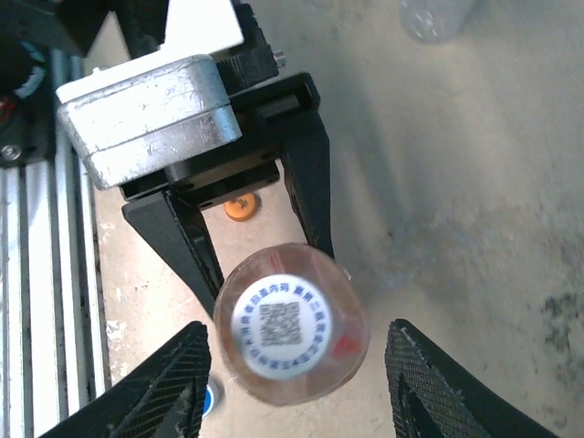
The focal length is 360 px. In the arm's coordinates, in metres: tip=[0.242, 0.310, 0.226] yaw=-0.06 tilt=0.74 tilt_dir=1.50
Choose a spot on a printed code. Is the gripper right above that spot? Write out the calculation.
Printed code: at (283, 328)
Spot straight below the gripper: (297, 337)
Gap right in the image ≈ -0.004 m
Gap up in the image ≈ 0.003 m
Image right, in the arm's axes = (cos(yaw), sin(yaw)) = (cos(-0.06), sin(-0.06)) = (0.998, -0.060)
Image up, in the arm's axes = (-sin(yaw), cos(yaw)) = (0.060, 0.998)
Move = gap right · image right + gap up · image up = -0.004 · (0.998, -0.060) + 0.003 · (0.060, 0.998) = (-0.004, 0.003) m
Goal = tip + move = (0.242, 0.310) + (-0.004, 0.003) = (0.238, 0.313) m
Length of the move = √((-0.004)² + 0.003²) = 0.005 m
Lined up (within 0.02 m)? 0.005 < 0.02, so yes
